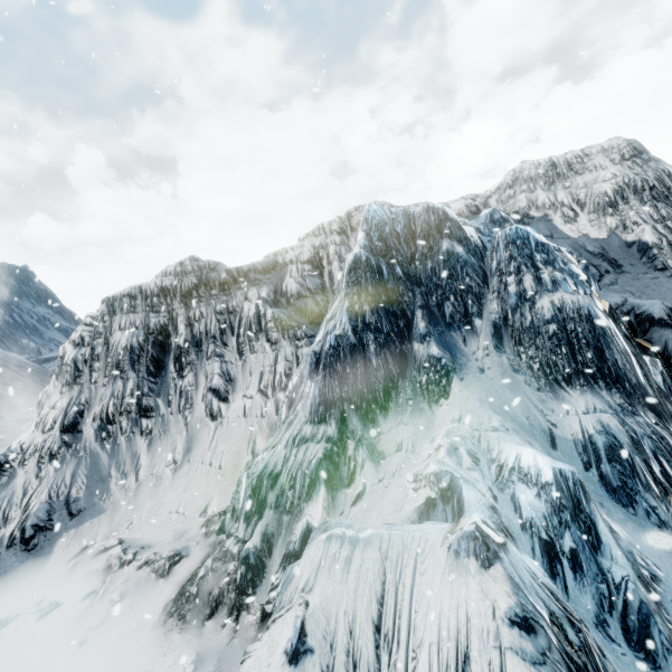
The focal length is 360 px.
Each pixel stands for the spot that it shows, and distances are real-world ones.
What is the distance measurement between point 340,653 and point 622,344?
5.52 m

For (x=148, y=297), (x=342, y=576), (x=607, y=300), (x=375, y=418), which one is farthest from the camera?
(x=148, y=297)

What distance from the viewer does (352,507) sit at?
4.69m

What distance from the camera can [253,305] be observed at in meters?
10.1

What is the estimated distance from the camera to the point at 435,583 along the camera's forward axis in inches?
102

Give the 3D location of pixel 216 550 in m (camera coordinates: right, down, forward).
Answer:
(-1.67, 2.98, 4.92)

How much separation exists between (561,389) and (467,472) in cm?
226

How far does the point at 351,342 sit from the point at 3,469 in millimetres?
7977

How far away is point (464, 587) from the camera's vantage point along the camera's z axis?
244cm

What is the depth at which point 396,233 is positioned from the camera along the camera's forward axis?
860 cm

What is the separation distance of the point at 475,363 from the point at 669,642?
3775 millimetres

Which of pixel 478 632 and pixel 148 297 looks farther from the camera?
pixel 148 297

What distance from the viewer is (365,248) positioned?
815 cm

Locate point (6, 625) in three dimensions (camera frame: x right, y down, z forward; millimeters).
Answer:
(-4731, 4152, 5028)

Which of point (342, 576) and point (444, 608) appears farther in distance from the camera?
point (342, 576)

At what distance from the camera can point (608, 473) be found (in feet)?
13.4

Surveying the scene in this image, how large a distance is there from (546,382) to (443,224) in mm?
4587

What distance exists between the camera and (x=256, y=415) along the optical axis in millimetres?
8069

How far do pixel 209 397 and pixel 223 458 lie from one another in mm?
1690

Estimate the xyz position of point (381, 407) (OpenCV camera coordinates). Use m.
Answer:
(0.76, 1.19, 5.93)

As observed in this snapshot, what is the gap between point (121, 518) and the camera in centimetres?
670

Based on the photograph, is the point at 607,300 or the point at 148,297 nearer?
the point at 607,300

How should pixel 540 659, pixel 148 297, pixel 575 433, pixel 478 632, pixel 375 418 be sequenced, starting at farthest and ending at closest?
pixel 148 297 → pixel 375 418 → pixel 575 433 → pixel 478 632 → pixel 540 659
